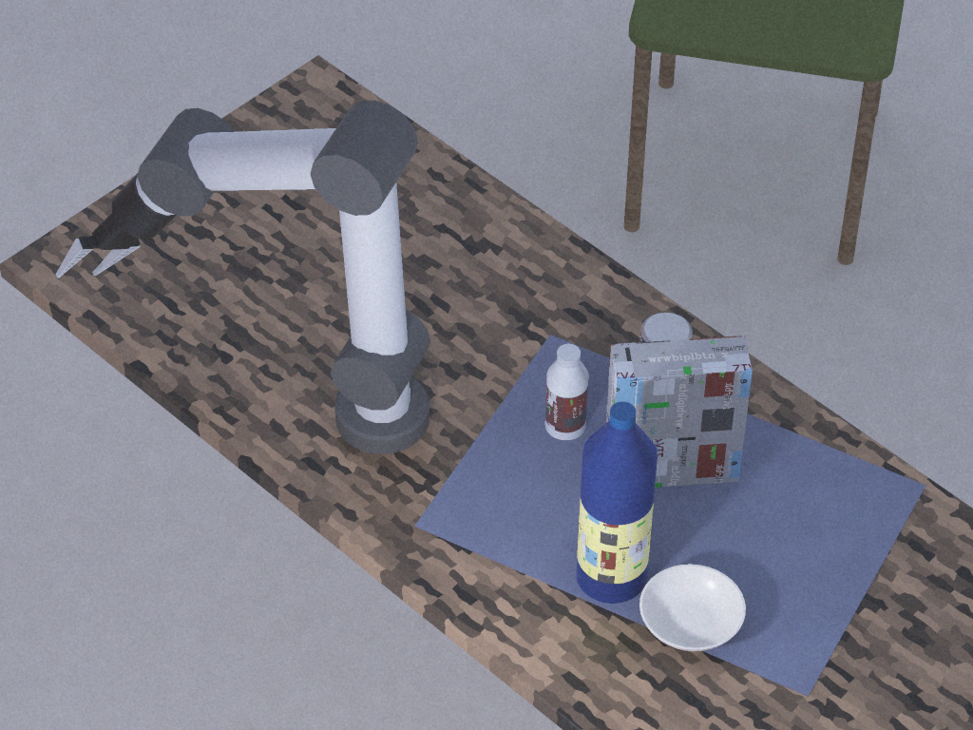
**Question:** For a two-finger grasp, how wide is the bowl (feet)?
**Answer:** 0.4ft

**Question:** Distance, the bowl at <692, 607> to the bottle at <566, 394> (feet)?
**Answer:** 1.1ft

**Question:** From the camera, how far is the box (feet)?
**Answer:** 11.2ft

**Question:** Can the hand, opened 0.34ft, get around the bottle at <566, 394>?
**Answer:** yes

